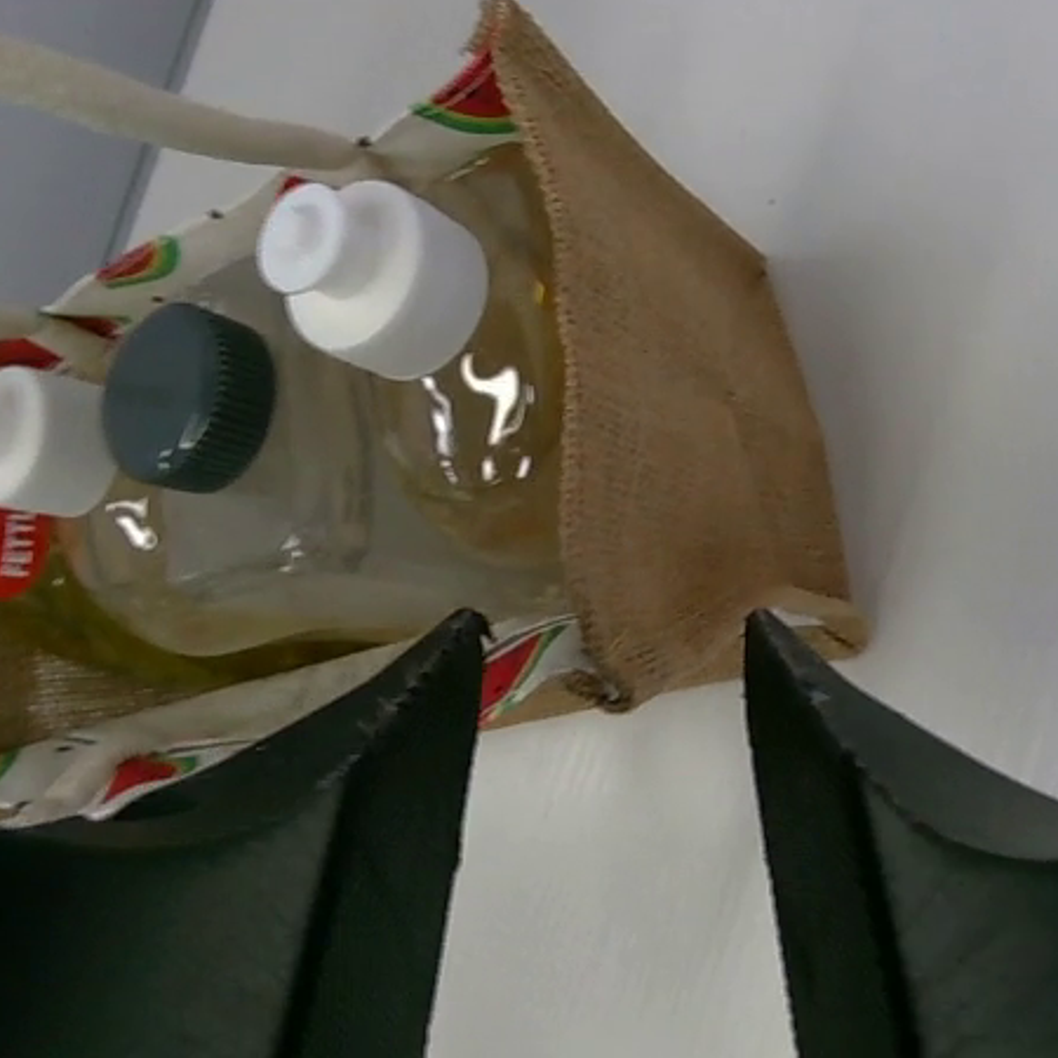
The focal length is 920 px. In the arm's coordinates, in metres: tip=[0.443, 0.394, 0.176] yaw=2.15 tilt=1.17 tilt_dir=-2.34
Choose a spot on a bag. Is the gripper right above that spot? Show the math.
Bag: pixel (697, 511)
Spot straight below the gripper: (634, 631)
Offset right in the image ≈ -0.003 m
Offset up in the image ≈ 0.028 m
Image right, in the arm's axes = (cos(yaw), sin(yaw)) = (cos(2.15), sin(2.15)) = (-0.547, 0.837)
Image up, in the arm's axes = (-sin(yaw), cos(yaw)) = (-0.837, -0.547)
Move = offset right × image right + offset up × image up = -0.003 × (-0.547, 0.837) + 0.028 × (-0.837, -0.547) = (-0.022, -0.018) m
Target = tip + move = (0.443, 0.394) + (-0.022, -0.018) = (0.421, 0.376) m
Distance to move = √((-0.022)² + (-0.018)²) = 0.028 m
Lined up (within 0.02 m)? 0.028 ≥ 0.02, so no
